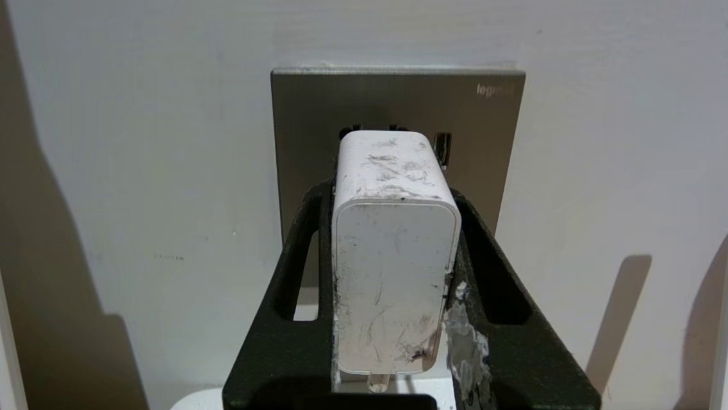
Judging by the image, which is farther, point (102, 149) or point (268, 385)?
point (102, 149)

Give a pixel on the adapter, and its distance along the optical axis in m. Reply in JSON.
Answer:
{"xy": [395, 267], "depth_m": 0.099}

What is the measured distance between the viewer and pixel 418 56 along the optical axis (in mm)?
153

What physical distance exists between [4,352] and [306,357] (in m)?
0.106

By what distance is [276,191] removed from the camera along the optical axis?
0.571 ft

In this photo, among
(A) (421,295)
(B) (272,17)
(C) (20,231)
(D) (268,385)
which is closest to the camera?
(D) (268,385)

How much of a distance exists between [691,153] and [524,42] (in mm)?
87

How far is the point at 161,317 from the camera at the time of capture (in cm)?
20.0

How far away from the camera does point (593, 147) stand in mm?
171

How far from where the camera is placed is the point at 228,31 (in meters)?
0.148

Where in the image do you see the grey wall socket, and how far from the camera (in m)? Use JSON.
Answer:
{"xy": [490, 144], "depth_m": 0.160}

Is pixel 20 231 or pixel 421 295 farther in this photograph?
pixel 20 231

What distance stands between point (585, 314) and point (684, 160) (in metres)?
0.082

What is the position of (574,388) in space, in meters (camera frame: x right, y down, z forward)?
(0.035, 0.030, 0.069)

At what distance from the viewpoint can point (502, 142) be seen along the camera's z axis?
160 millimetres

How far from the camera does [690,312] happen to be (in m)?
0.208

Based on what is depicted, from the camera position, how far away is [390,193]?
9.4 cm

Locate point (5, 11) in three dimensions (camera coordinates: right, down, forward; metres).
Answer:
(-0.127, -0.068, 0.143)

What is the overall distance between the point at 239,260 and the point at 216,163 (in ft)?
0.154
